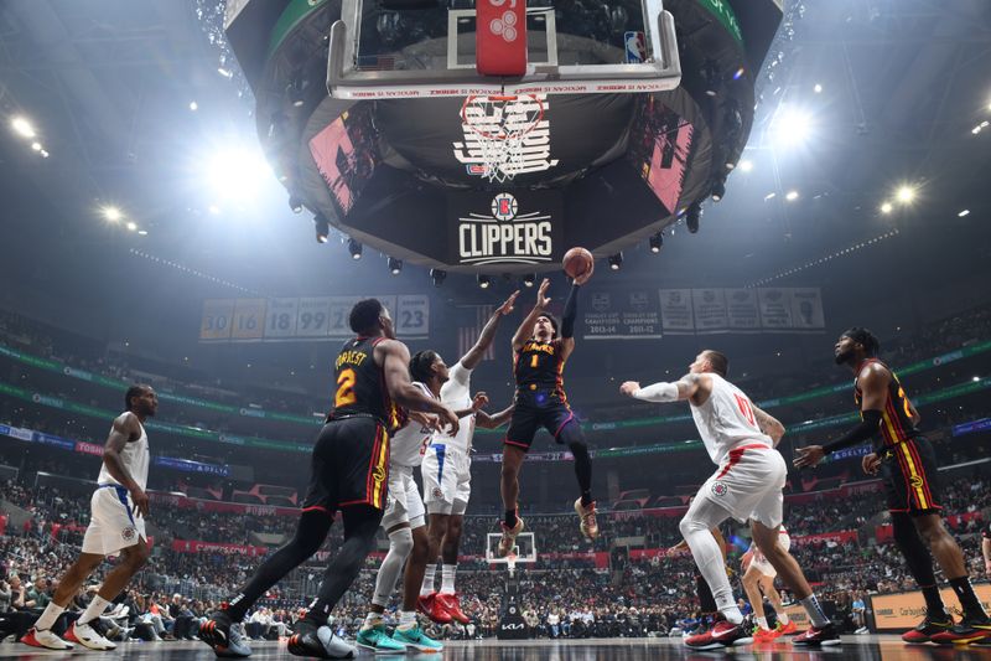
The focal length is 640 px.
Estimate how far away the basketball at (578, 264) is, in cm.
607.0
